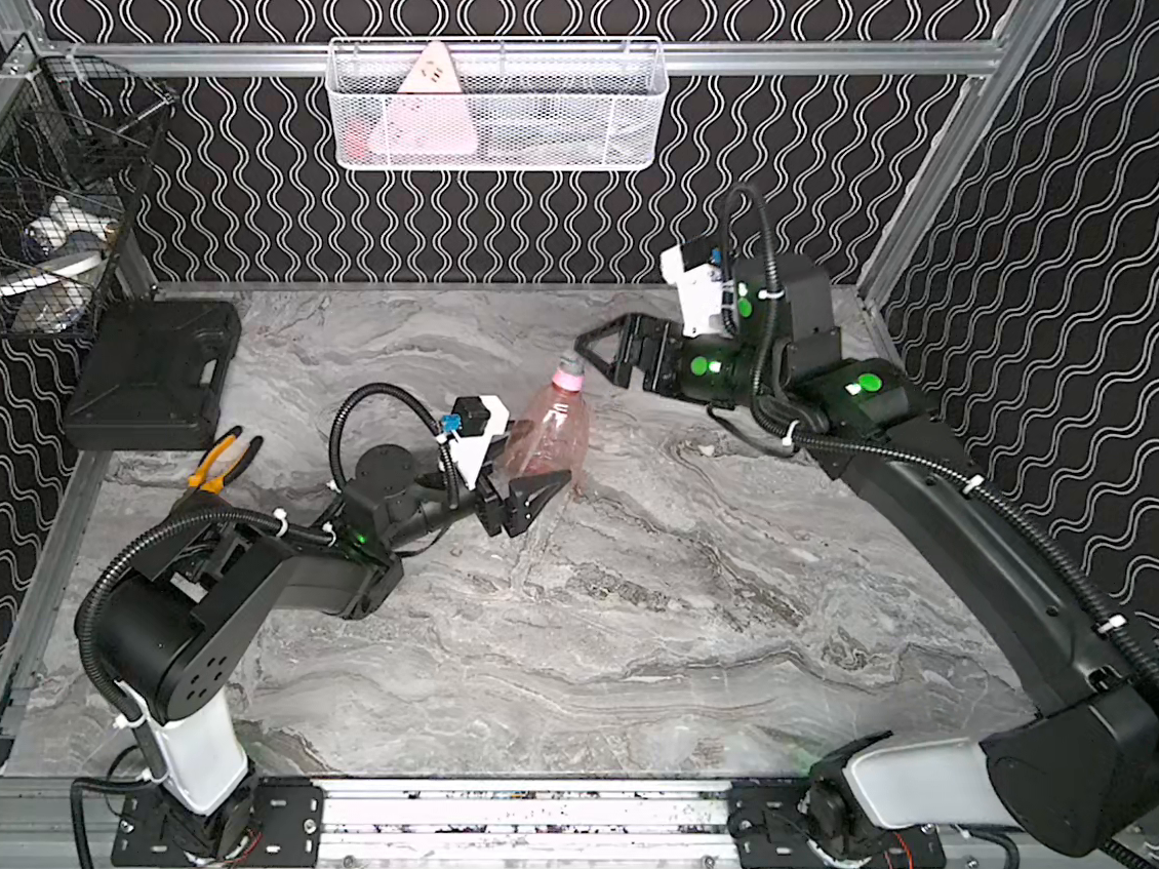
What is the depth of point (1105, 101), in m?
0.808
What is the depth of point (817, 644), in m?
0.878
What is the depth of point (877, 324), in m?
1.255
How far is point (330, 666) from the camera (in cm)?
86.3
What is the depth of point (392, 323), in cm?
118.1
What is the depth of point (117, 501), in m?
0.994
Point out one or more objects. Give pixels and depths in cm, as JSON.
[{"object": "white items in mesh basket", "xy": [52, 288], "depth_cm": 75.2}, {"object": "black wire mesh basket", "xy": [27, 241], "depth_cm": 86.0}, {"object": "black plastic tool case", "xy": [149, 372], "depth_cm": 105.8}, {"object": "pink triangular card", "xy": [430, 115], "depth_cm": 89.9}]
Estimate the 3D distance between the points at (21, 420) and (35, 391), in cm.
4.3
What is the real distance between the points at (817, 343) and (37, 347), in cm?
90.9
